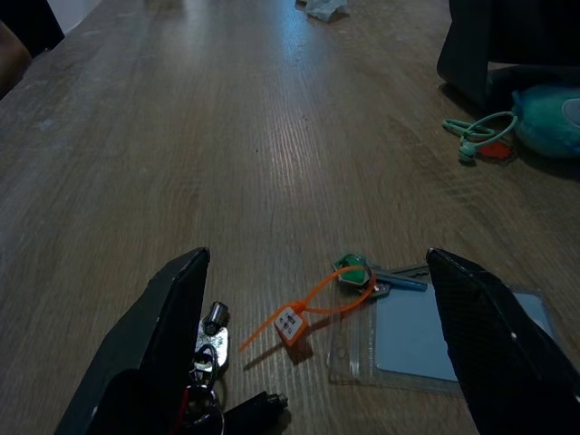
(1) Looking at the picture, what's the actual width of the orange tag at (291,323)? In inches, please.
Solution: 0.6 inches or so.
